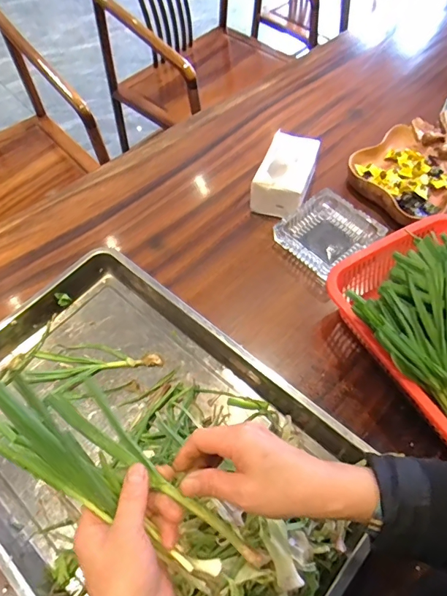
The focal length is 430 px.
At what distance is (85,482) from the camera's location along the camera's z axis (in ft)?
1.02

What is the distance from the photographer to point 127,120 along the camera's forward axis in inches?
79.71

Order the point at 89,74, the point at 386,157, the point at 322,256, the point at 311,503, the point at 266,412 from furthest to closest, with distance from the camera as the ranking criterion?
the point at 89,74 → the point at 386,157 → the point at 322,256 → the point at 266,412 → the point at 311,503

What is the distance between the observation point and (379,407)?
63.1 centimetres

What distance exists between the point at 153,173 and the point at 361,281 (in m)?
0.49

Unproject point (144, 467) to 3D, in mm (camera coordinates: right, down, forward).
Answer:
(-63, 134, 338)

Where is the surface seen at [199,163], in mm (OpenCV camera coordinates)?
(-52, -292, 928)

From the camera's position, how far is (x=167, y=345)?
2.232 ft

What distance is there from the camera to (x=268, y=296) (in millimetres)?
739

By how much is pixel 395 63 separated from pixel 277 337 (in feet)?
2.66

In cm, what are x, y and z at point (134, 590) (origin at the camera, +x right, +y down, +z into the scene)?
(-5.8, 19.0, 27.7)

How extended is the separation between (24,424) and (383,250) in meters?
0.57

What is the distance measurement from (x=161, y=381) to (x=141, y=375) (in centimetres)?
3.4

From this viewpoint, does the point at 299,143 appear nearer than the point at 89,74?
Yes

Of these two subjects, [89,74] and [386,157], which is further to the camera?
[89,74]

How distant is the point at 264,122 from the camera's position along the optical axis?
3.231 feet

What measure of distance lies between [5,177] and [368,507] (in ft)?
4.85

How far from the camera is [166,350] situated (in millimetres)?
676

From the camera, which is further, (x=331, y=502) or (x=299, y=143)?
(x=299, y=143)

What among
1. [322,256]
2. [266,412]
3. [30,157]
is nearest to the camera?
[266,412]

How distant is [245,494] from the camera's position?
311mm

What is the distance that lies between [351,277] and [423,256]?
4.75 inches

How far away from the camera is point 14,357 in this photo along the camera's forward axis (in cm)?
67.9
